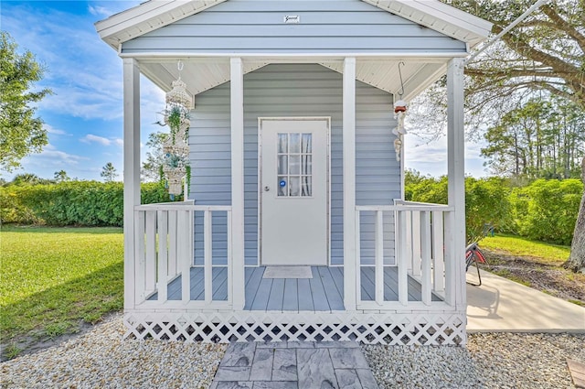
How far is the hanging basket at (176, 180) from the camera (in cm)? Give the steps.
Edges: (175, 167), (175, 196)
True size ≈ 28.1 cm
Apparent size = 196 - 167 = 29 px
Focal length ≈ 270 px
Distance from the camera = focal length × true size / apparent size = 270 × 28.1 / 29 = 261.6 cm
